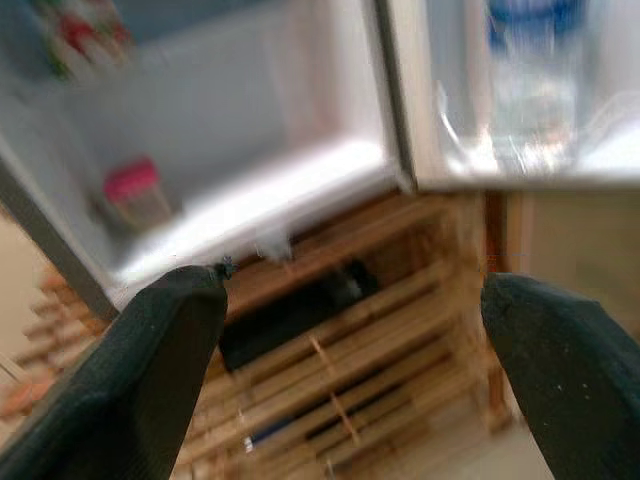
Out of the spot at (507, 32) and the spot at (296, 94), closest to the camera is the spot at (507, 32).
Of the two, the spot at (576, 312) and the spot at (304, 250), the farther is the spot at (304, 250).
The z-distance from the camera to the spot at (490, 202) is fifty-six centimetres.
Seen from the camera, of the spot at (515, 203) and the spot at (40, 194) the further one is the spot at (515, 203).
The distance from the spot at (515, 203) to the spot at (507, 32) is thirty-one centimetres.
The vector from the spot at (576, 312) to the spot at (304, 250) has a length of forty-one centimetres.
